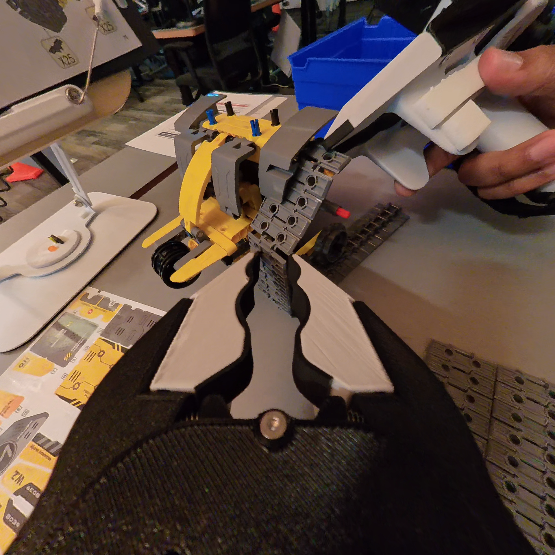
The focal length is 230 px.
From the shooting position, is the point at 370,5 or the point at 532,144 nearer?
the point at 532,144

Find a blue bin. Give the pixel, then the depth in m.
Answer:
[345, 63], 0.270 m

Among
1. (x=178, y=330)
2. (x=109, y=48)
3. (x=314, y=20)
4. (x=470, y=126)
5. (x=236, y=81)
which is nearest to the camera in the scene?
(x=178, y=330)

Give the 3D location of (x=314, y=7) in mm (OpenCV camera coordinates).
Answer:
(469, -3438, 2960)

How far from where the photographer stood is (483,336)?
173 mm

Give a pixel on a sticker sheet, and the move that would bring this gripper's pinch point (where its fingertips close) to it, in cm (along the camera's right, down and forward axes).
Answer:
(60, 360), offset (-19.4, 8.9, 5.5)

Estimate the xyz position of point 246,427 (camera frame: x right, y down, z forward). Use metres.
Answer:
(-0.007, 0.033, 0.051)

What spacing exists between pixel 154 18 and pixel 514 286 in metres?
2.633

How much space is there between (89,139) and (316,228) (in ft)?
11.450

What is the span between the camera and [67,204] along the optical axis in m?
0.356

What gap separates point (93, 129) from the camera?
2.761m

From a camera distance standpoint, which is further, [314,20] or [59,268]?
[314,20]

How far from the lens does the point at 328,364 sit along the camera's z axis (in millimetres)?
69

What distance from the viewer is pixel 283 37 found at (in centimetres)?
237.4

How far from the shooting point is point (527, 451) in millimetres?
129

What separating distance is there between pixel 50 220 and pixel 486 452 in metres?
0.523

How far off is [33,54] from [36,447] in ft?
0.936

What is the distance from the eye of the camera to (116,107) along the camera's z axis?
222 mm

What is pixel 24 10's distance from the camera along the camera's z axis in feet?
0.539
